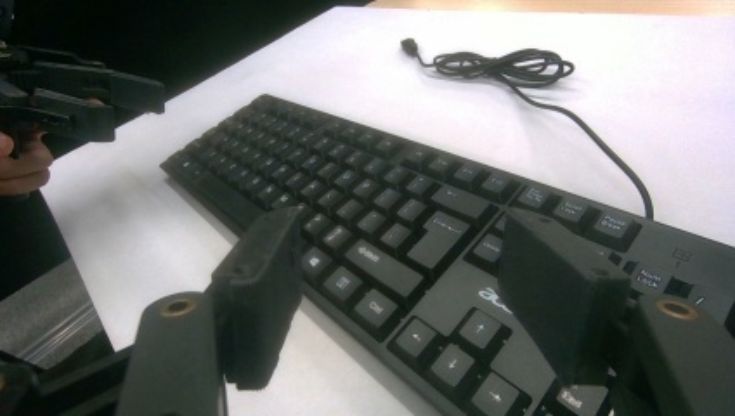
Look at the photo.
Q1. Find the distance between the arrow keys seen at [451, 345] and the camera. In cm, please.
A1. Somewhere near 15.7 cm.

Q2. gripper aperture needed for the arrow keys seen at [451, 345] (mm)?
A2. Probably around 11 mm.

